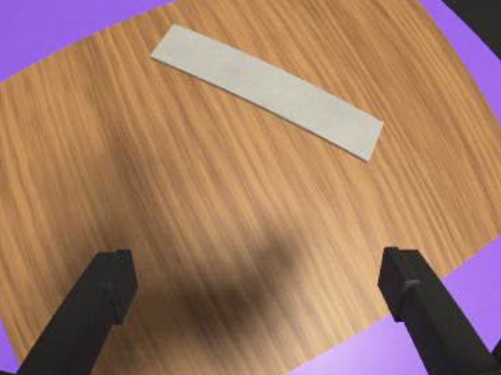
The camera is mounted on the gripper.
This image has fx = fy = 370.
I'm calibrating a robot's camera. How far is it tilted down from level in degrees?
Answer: 76°.
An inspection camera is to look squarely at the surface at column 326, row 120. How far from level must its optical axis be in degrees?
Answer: 90°.
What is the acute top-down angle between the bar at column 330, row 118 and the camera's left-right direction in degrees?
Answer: 27°.
